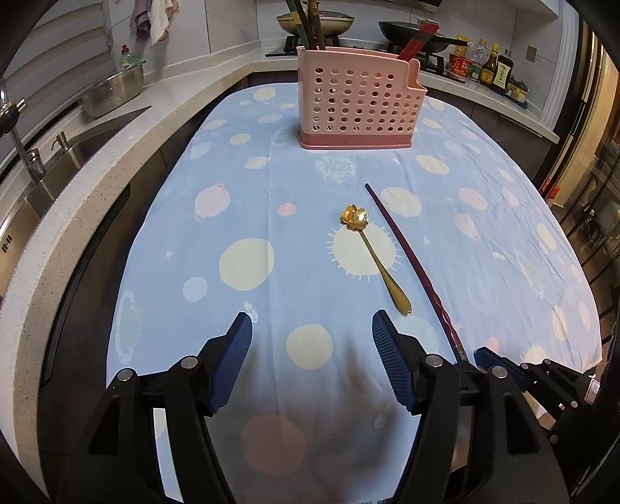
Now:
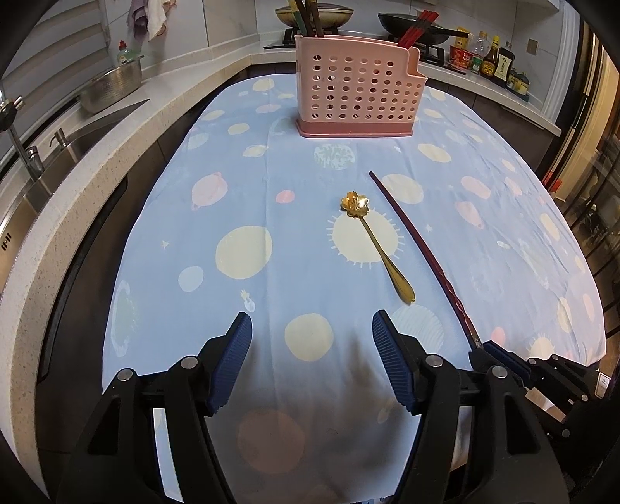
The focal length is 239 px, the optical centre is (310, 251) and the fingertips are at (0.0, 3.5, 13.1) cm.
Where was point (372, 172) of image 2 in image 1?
[368, 184]
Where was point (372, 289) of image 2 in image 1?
[370, 299]
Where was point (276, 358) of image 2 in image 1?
[278, 367]
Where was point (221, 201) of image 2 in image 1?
[224, 212]
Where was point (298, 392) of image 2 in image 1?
[299, 398]
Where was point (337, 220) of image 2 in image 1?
[337, 233]
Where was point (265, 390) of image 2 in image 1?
[267, 396]
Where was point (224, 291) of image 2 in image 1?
[226, 300]
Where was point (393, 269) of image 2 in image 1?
[391, 282]
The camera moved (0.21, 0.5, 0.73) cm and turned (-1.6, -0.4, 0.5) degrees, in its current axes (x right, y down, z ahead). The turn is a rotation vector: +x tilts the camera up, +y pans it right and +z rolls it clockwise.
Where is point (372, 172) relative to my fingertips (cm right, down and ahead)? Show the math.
In image 1: (368, 184)
Lens distortion: small
Without the rotation = (368, 184) rotated by (1.6, 0.4, -0.5) degrees = (370, 176)
Parallax in y = 176 - 172 = 4 px, too small to triangulate
Depth ~ 26.2 cm
Right of the camera ~ 7.2 cm
Down from the camera ~ -9.3 cm
From the fingertips = (right, down, depth) - fingertips = (7.2, -9.3, 26.2) - (0.0, 3.5, 13.1) = (7.2, -12.8, 13.1) cm
Between the fingers? no
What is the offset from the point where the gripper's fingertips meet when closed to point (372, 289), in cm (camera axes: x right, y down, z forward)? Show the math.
In image 1: (370, 299)
Lens distortion: small
Without the rotation = (370, 299) rotated by (1.6, 0.4, -0.5) degrees = (372, 292)
Parallax in y = 292 - 289 = 3 px, too small to triangulate
Depth ~ 18.2 cm
Right of the camera ~ 4.9 cm
Down from the camera ~ 3.0 cm
From the fingertips = (right, down, depth) - fingertips = (4.9, 3.0, 18.2) - (0.0, 3.5, 13.1) = (4.9, -0.5, 5.1) cm
Between the fingers? no
